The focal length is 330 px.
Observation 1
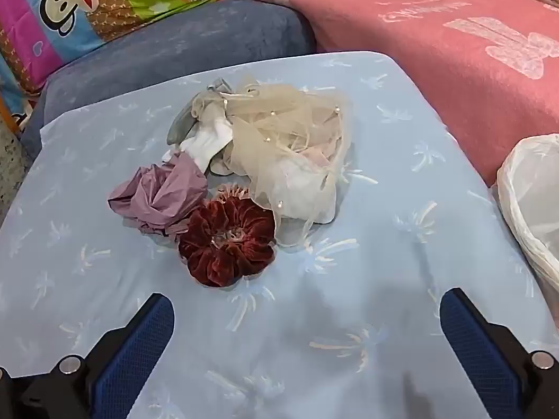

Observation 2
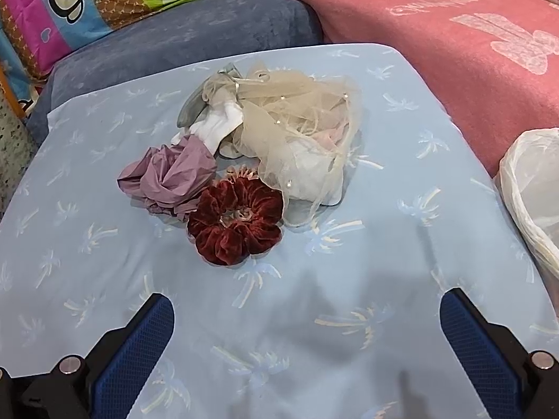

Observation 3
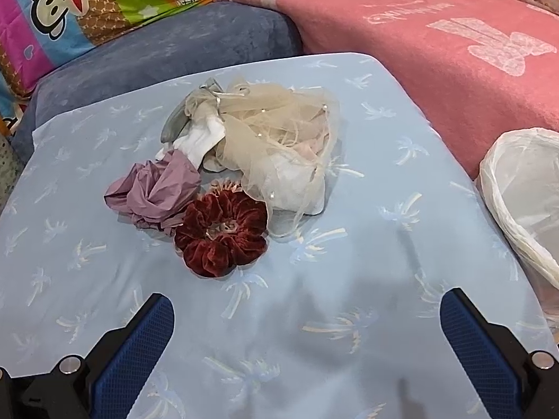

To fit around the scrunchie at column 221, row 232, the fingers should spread 0.087 m.
